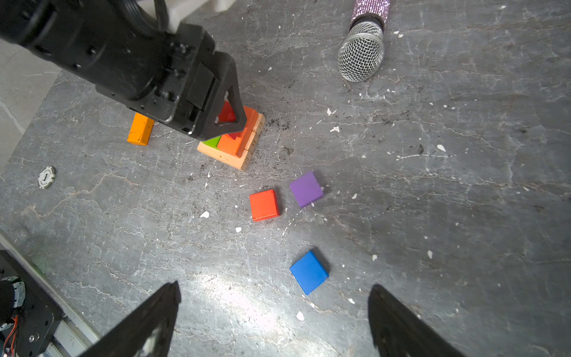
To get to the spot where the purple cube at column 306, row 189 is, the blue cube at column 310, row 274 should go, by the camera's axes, 0.001 metres left, 0.081 metres up and 0.021 metres forward.
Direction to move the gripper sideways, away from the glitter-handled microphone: left.
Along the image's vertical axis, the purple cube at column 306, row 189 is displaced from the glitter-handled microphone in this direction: down.
